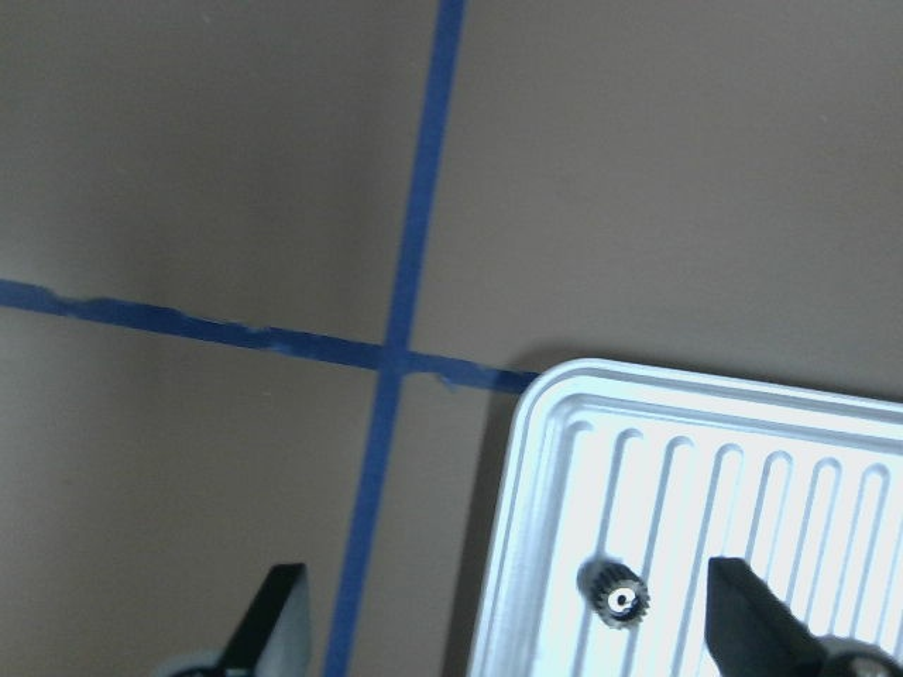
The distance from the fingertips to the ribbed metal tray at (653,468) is 5 in.
